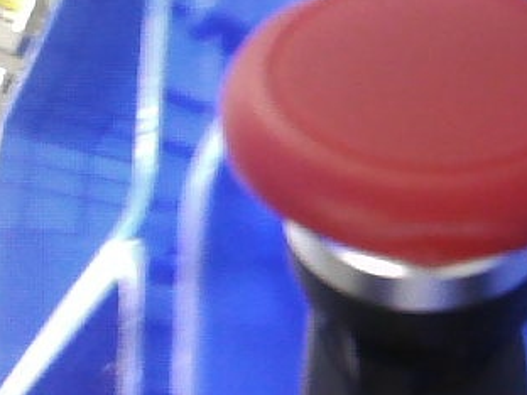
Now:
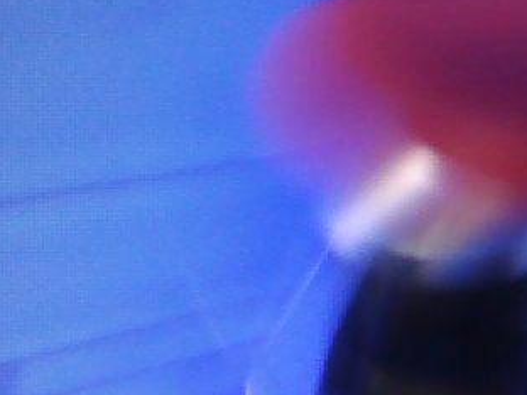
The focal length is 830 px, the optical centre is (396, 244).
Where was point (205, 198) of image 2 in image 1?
out of view
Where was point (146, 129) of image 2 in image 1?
out of view
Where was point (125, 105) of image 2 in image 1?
out of view
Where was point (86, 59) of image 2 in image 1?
out of view
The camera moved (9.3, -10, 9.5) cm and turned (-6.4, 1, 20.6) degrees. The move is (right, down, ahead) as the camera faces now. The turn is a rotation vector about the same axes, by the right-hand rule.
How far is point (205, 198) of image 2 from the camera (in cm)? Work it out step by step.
In image 1: out of view, so can't triangulate
Depth: about 17.0 cm
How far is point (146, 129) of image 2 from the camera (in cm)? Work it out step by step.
In image 1: out of view, so can't triangulate
Depth: about 14.3 cm
